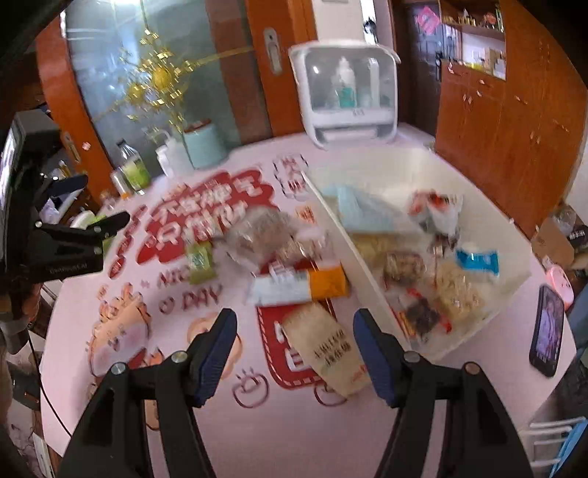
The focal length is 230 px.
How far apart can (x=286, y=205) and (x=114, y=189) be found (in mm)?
707

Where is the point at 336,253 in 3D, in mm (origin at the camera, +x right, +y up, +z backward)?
(58, -1, -306)

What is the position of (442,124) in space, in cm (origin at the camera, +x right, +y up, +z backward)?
(140.0, 121.8, -151.8)

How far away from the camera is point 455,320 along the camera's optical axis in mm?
209

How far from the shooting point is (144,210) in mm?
524

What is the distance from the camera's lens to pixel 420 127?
241.1 cm

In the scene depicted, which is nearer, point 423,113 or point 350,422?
point 350,422

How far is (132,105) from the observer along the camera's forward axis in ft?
1.539

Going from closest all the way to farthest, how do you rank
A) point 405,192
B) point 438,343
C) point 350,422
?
1. point 350,422
2. point 438,343
3. point 405,192

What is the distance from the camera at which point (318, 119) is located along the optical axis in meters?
0.485

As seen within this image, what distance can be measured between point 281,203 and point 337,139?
0.274 meters

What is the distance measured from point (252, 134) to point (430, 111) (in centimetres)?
274.3

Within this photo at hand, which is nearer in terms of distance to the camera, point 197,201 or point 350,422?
point 350,422

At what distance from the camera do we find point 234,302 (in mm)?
302

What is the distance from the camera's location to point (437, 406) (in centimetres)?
16.7

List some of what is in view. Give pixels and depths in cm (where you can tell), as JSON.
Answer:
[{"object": "pale blue bag", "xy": [363, 208], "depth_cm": 28.7}, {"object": "small green packet", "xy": [200, 262], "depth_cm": 33.9}, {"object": "red-and-white wrapper", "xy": [435, 208], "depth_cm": 28.0}, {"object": "white bin", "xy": [367, 257]}, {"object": "small blue packet", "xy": [477, 259], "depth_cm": 24.3}, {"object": "pink tabletop", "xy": [228, 434], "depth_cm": 18.4}]

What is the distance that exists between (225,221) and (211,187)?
16.3cm

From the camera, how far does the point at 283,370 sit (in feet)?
0.763
